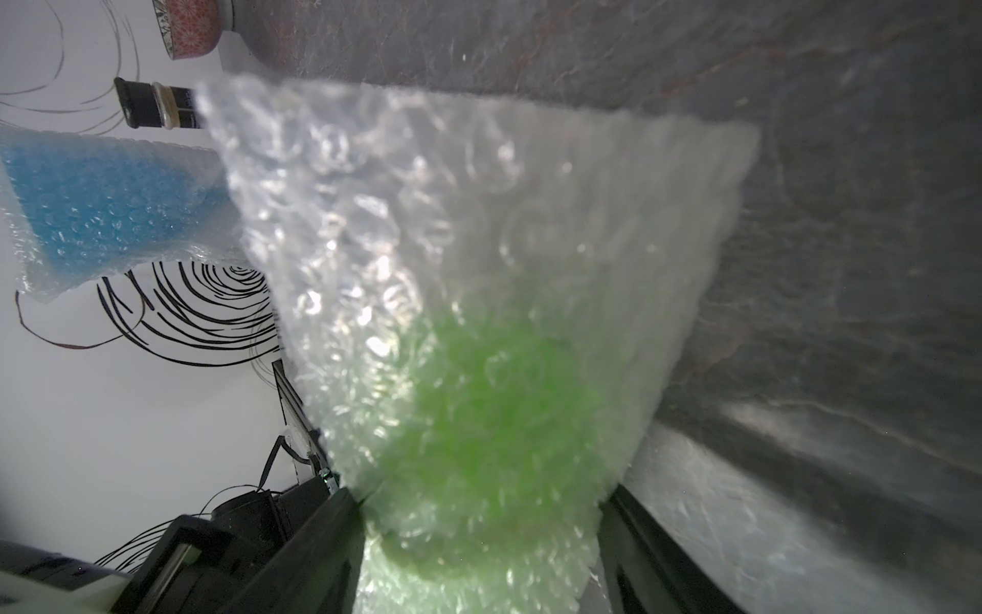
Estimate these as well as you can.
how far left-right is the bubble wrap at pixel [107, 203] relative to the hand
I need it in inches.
About 10.1 inches to the left.
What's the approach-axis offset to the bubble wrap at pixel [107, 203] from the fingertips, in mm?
Still 173 millimetres.
